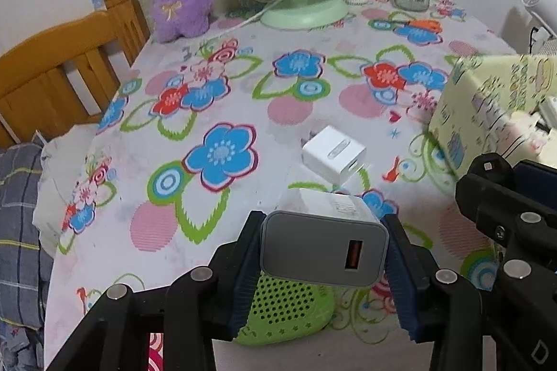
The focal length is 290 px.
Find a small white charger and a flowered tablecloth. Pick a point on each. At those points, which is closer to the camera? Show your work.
Small white charger: at (335, 154), depth: about 26.2 cm
Flowered tablecloth: at (270, 96), depth: about 36.4 cm
Comparison: 26.2 < 36.4
Answer: small white charger
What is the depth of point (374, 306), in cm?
19.0
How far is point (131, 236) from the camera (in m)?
0.23
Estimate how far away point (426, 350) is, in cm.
16.2
